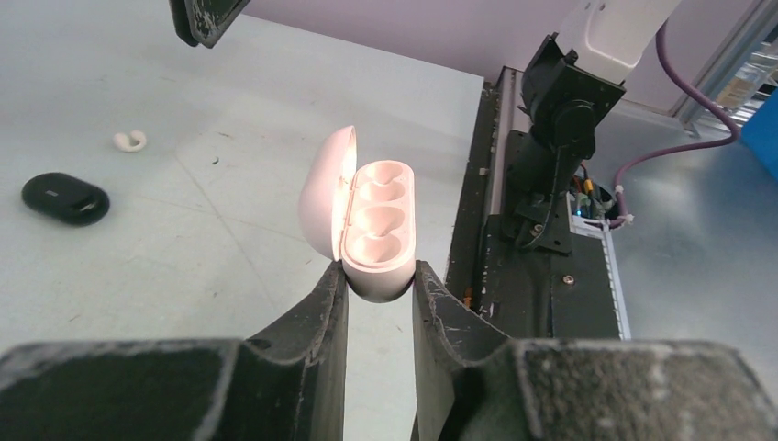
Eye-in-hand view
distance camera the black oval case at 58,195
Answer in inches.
12.3
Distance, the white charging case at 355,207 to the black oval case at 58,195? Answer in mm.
310
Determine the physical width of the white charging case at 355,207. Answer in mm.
42
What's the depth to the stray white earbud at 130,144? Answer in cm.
39.7
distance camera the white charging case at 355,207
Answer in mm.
136
